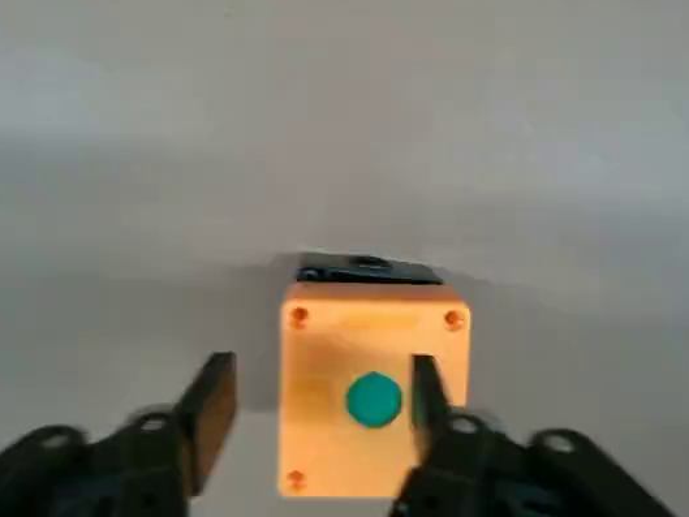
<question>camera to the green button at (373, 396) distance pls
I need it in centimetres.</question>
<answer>approximately 18.8 cm</answer>
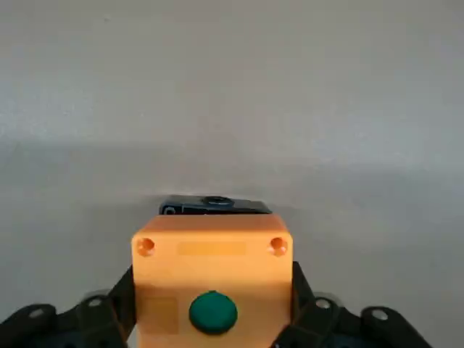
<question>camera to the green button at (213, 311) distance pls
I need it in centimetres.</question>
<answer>approximately 12.5 cm</answer>
